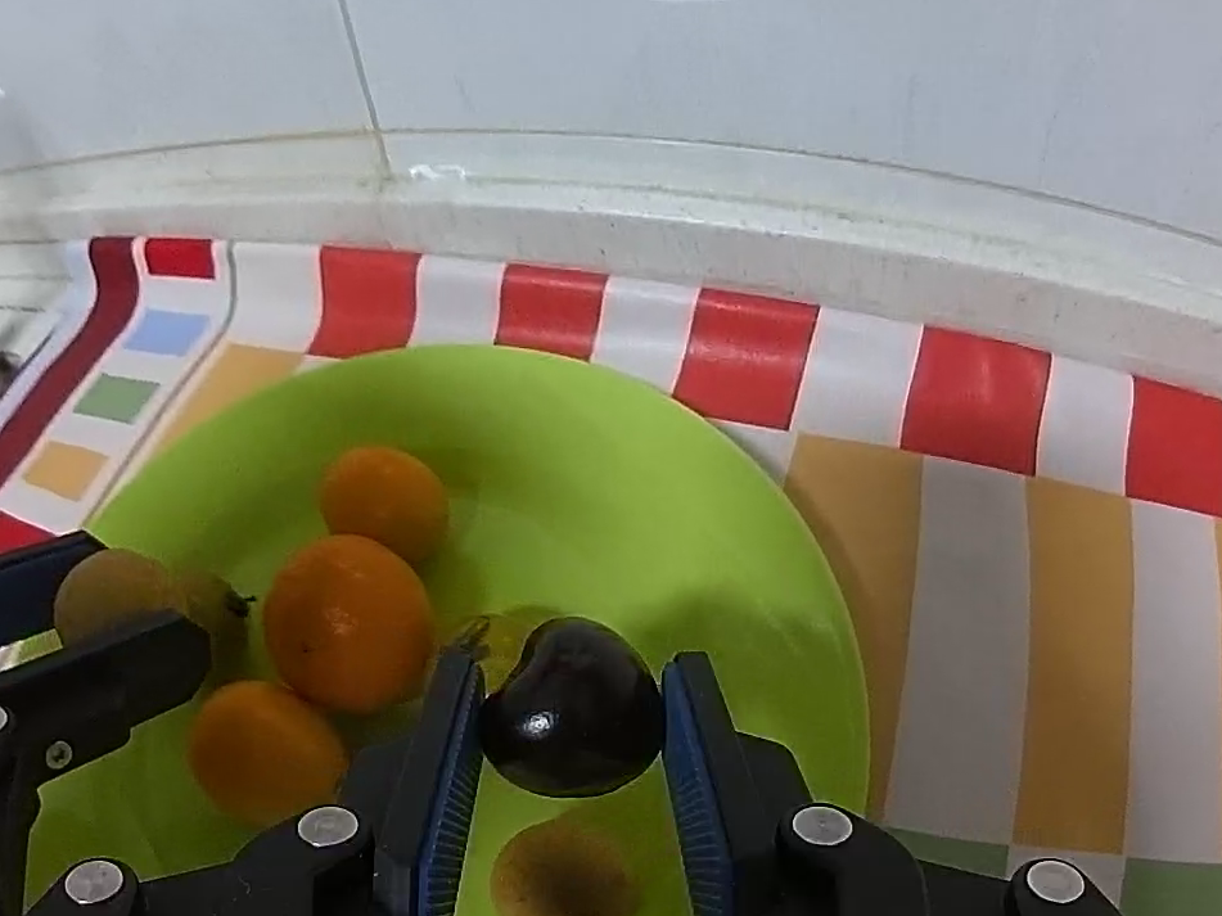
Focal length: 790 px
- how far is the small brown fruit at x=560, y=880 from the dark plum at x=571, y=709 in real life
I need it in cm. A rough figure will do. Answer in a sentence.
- The Euclidean distance from the dark plum to the small brown fruit measures 5 centimeters.
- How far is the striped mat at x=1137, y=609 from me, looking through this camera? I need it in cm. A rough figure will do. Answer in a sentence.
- The camera is separated from the striped mat by 17 centimeters.
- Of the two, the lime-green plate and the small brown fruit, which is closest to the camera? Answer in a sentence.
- In the comparison between the lime-green plate and the small brown fruit, the closer to the camera is the small brown fruit.
